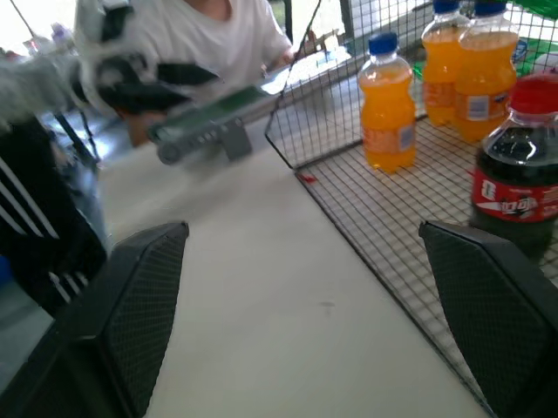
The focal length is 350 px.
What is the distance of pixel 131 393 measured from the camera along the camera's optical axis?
0.062 m

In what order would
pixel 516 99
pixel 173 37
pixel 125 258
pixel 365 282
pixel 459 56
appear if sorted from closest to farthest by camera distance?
pixel 125 258 < pixel 516 99 < pixel 365 282 < pixel 459 56 < pixel 173 37

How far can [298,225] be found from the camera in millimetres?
396

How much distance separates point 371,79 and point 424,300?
23.1cm

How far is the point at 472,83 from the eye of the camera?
38.4 centimetres

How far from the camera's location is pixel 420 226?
0.102m

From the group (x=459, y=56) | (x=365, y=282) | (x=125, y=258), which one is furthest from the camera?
(x=459, y=56)

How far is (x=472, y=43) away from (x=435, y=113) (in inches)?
4.13

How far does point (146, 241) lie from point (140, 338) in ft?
0.067

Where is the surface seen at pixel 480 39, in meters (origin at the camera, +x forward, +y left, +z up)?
(0.373, -0.224, 0.181)

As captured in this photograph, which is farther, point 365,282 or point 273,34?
point 273,34

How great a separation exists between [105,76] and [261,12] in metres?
0.644

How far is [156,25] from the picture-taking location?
0.787 meters

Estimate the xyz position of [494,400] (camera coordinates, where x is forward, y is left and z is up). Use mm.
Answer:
(69, -44, -39)

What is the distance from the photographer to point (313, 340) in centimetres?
28.2

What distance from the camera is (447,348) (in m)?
0.252

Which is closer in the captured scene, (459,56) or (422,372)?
(422,372)

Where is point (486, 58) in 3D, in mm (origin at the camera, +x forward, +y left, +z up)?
(371, -229, 159)

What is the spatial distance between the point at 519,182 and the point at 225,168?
1.299 ft

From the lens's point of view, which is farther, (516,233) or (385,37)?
(385,37)

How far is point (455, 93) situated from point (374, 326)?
0.316 meters

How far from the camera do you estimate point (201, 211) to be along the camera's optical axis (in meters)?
0.470

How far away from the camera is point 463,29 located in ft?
1.310
